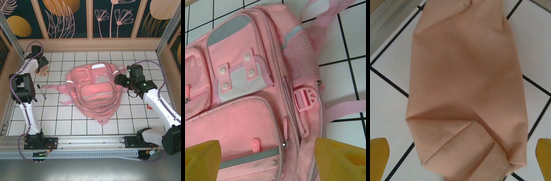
Input: Along the line the hand is pointing, how far ahead of the fingertips does the pink backpack located at x=244, y=94 lie?
[1] 16.2 centimetres
[2] 32.9 centimetres
Output: 1
Input: How far across, left or right, is the pink backpack located at x=244, y=94 from the jaws?
[1] left by 3.5 centimetres
[2] right by 3.5 centimetres
Output: 1
